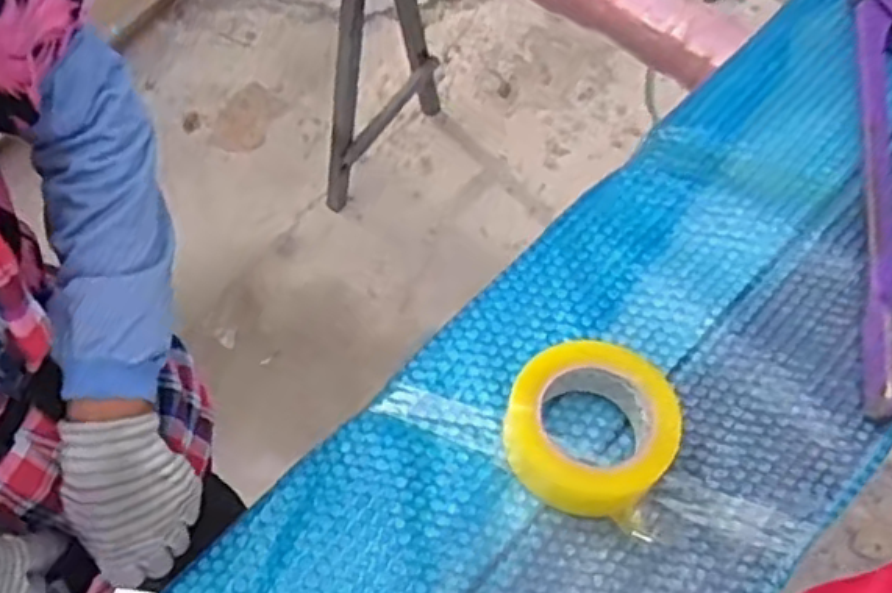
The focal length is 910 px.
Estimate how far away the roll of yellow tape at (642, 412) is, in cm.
65.2
